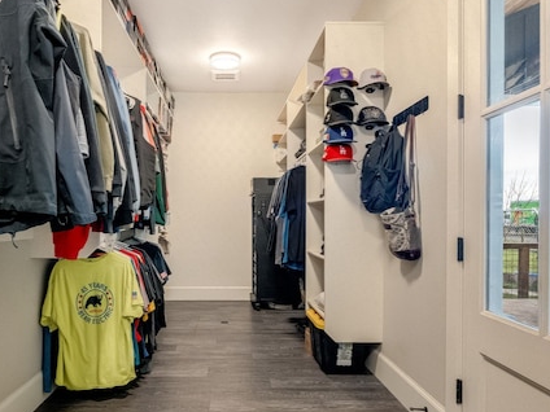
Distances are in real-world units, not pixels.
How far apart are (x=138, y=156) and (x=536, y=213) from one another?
167 cm

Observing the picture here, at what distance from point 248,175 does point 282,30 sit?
6.27 ft

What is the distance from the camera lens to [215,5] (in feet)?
9.81

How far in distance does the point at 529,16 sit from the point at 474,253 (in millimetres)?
846

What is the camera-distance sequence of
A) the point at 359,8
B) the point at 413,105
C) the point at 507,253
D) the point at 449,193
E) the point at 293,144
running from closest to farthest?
the point at 507,253 < the point at 449,193 < the point at 413,105 < the point at 359,8 < the point at 293,144

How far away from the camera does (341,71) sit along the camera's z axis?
7.93 feet

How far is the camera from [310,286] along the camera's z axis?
10.2 ft

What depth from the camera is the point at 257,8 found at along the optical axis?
10.0 feet

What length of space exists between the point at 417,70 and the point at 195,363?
224cm

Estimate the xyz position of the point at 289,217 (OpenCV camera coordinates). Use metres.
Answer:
(0.10, 0.10, 3.21)

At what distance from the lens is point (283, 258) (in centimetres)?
319

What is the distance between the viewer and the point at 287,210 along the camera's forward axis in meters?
3.19

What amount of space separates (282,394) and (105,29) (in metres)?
2.27

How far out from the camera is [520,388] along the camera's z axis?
137 centimetres

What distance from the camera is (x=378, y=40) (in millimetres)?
2563

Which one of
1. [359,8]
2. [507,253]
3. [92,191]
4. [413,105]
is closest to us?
[92,191]

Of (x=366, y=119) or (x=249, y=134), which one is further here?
(x=249, y=134)

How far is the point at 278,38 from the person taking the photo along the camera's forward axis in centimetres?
357

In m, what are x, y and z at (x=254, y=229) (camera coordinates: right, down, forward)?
(-0.25, 0.29, 4.44)

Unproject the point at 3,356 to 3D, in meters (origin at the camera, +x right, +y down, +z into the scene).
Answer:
(-1.24, 0.69, 1.59)

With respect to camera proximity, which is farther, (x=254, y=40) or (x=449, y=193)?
(x=254, y=40)

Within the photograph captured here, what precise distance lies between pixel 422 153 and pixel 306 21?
1.81 m
